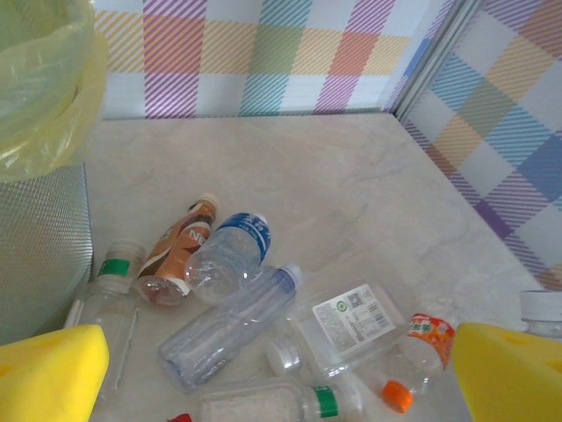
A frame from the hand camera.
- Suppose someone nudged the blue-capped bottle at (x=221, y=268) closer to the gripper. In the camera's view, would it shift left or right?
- right
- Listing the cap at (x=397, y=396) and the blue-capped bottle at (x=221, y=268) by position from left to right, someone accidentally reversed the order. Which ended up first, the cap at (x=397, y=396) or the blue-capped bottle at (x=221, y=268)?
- the cap
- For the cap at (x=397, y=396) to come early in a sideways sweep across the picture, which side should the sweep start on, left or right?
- right
